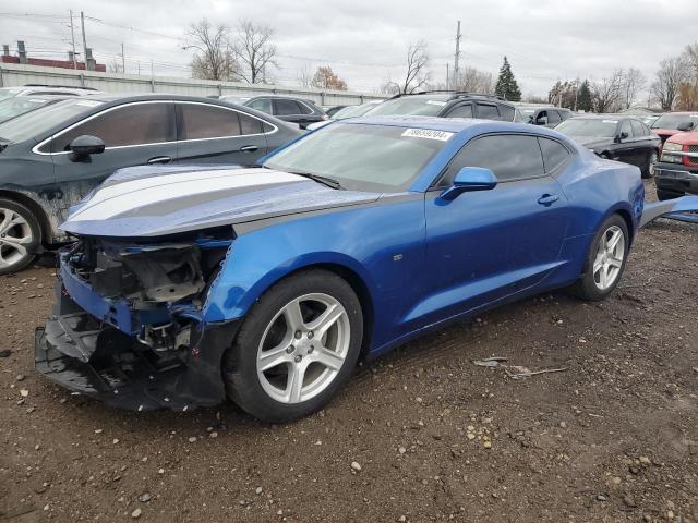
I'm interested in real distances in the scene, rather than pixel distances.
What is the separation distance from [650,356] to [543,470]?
1695 mm

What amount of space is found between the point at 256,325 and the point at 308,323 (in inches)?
14.3

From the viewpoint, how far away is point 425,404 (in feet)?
9.57

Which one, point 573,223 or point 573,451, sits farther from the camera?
point 573,223

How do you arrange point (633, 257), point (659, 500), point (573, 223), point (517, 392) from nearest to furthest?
point (659, 500) < point (517, 392) < point (573, 223) < point (633, 257)

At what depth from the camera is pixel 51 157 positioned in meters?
4.54

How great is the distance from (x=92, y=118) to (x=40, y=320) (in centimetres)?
206

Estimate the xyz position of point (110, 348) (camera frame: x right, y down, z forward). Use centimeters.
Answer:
(-114, 42, 254)

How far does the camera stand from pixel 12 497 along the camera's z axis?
2129 mm

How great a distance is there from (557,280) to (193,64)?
65.1m

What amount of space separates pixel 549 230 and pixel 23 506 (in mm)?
3417

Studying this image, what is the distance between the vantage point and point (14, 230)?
454cm

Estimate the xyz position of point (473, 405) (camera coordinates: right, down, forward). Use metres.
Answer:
(0.69, 0.80, 2.94)

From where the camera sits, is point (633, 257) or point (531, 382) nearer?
point (531, 382)

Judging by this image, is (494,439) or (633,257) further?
(633,257)

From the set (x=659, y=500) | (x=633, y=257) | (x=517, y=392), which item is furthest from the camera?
(x=633, y=257)

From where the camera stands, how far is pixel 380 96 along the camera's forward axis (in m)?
39.3

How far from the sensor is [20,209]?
4422 millimetres

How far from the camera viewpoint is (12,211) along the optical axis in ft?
14.4

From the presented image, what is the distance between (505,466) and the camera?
246cm

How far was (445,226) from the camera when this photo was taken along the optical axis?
10.1 feet

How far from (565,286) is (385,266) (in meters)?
2.20

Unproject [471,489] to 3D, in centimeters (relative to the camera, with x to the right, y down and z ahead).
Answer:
(53, 99, 231)
